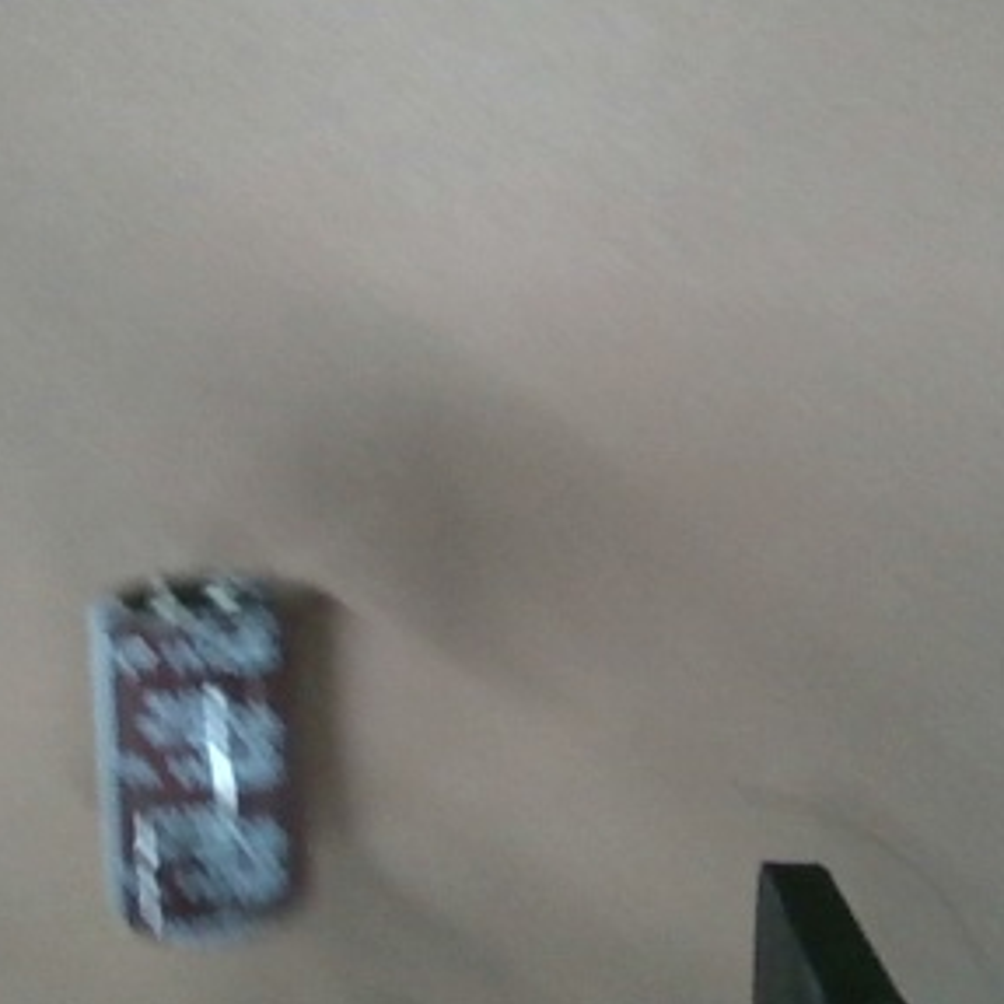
Based on the photo, the length of the electrolytic capacitor at [187, 652] is estimated at 2.0 inches.
Side to side, the width of the electrolytic capacitor at [187, 652] is about 1.1 inches.
In camera coordinates, the electrolytic capacitor at [187, 652] has a depth of 7.3 inches.
